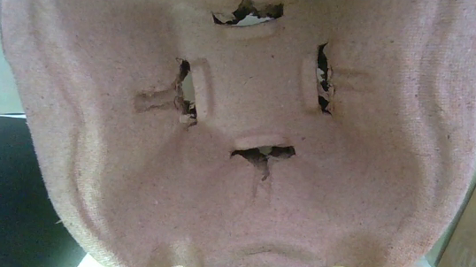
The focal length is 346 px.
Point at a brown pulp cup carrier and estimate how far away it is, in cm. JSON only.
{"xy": [249, 114], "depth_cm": 11.6}
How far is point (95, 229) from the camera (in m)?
0.088
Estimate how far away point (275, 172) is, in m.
0.112
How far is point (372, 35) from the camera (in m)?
0.085
